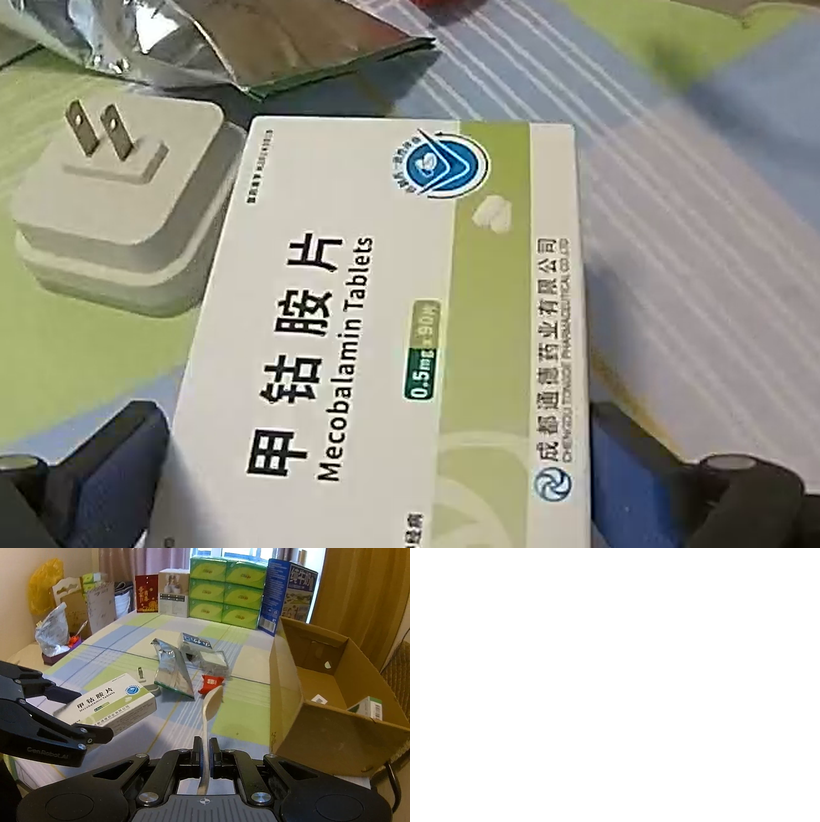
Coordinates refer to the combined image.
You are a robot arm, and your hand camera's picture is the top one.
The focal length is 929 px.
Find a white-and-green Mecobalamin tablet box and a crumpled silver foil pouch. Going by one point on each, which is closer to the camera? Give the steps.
White-and-green Mecobalamin tablet box: pixel (395, 387), depth ~ 14.9 cm
Crumpled silver foil pouch: pixel (171, 2), depth ~ 26.1 cm
Comparison: 14.9 < 26.1
Closer to the camera: white-and-green Mecobalamin tablet box
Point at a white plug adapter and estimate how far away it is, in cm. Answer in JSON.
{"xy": [127, 200], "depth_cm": 25.0}
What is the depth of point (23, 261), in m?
0.28
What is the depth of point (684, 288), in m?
0.23
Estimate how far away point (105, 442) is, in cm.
12.7
